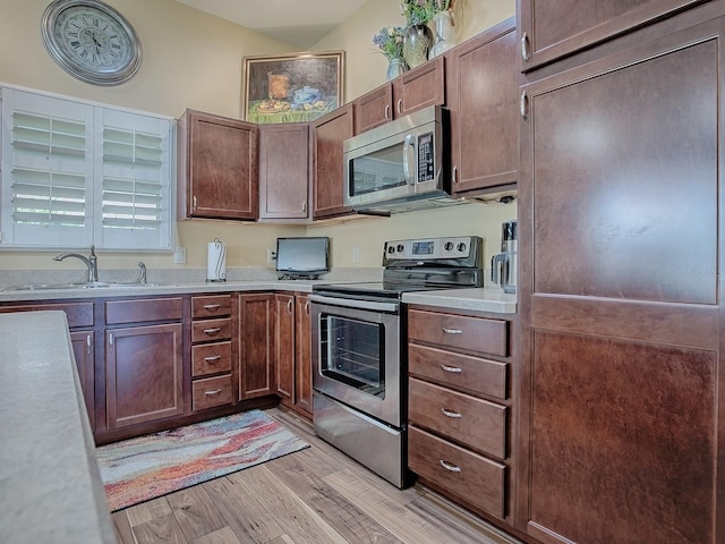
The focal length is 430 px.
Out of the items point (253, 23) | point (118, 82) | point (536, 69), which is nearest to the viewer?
point (536, 69)

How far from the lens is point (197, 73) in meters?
3.26

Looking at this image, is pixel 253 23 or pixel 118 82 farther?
pixel 253 23

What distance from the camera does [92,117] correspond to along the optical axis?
2818mm

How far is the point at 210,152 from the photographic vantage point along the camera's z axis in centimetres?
299

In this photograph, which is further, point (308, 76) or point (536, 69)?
point (308, 76)

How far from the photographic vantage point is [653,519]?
1188 millimetres

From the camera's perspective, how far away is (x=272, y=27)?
3.51 metres

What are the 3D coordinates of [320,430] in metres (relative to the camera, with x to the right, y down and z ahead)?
(-0.25, 0.92, 2.47)

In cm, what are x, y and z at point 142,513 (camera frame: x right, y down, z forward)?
(-93, 102, 179)

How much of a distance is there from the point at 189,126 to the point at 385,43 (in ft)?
4.66

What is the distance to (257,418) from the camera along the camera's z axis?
2.83m

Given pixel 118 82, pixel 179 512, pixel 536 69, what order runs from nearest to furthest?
pixel 536 69, pixel 179 512, pixel 118 82

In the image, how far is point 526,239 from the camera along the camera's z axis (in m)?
1.49

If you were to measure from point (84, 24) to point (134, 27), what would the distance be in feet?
0.99

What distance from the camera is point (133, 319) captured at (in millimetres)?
2484

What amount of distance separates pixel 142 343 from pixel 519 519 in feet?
7.09

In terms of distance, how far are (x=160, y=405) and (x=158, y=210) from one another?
1.38 meters

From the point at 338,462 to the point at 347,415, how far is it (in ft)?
0.79

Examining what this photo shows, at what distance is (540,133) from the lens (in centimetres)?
145

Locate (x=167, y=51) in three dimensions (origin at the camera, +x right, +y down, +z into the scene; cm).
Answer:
(-144, -162, 313)

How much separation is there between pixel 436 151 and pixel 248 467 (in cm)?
185

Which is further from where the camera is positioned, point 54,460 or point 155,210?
point 155,210
